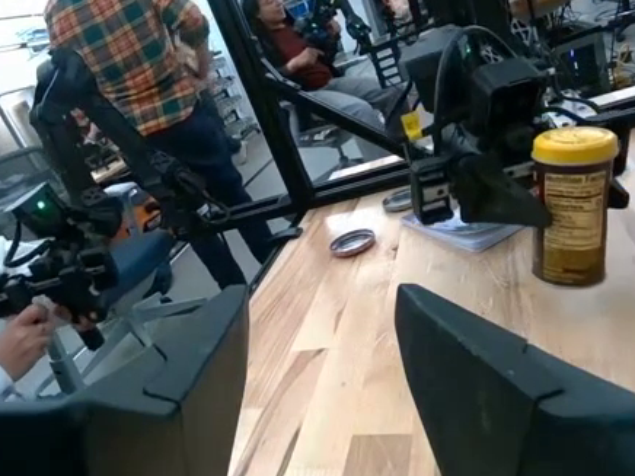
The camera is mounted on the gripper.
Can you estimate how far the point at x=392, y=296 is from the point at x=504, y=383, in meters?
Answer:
0.428 m
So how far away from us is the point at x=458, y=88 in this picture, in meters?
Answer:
0.420 m
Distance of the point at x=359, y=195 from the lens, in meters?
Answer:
0.786 m
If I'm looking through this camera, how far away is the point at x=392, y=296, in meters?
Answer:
0.491 m
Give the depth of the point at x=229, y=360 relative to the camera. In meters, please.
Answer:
0.081 m
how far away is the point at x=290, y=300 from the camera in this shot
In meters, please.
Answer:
0.557 m
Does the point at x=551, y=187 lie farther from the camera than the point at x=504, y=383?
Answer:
yes
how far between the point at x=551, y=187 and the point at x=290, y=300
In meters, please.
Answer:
0.312 m
